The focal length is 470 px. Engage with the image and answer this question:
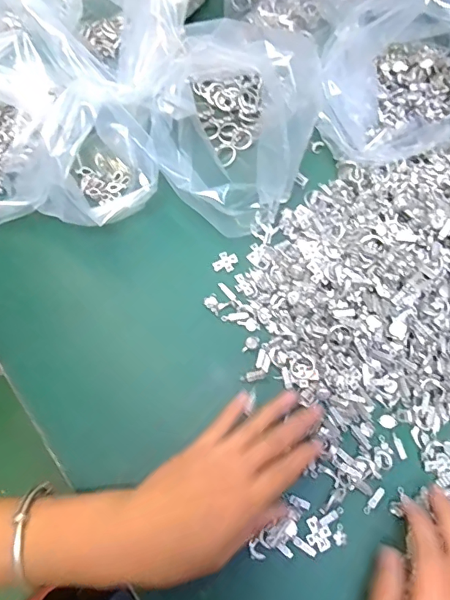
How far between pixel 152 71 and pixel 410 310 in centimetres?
27.7

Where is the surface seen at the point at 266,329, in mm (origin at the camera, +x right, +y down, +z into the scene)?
(33, 23, 380)

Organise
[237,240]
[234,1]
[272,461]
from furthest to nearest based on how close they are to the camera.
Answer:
[234,1], [237,240], [272,461]

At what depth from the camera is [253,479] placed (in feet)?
0.999

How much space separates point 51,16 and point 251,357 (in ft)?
1.070

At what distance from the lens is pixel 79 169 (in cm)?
42.8

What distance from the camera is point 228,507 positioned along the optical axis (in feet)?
0.950

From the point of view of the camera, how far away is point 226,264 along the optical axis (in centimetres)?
40.1

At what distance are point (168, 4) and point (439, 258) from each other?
0.299 metres

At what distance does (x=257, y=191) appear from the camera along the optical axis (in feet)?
1.227

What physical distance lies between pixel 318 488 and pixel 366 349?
0.353 ft

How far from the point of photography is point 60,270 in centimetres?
40.8

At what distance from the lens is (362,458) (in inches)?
13.55

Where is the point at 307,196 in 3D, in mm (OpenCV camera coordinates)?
(74, -94, 423)

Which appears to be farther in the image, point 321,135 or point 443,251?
point 321,135

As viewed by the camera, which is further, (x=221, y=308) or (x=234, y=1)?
(x=234, y=1)

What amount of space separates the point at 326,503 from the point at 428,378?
11.9cm

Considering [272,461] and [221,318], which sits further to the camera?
[221,318]

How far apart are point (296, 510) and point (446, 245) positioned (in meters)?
0.222

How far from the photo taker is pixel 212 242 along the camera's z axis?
0.404 meters

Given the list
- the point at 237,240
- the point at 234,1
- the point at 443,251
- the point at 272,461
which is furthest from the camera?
the point at 234,1

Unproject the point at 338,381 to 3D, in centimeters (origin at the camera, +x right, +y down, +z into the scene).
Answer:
(8.7, 6.2, 36.1)

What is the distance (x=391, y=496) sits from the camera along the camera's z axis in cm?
33.5
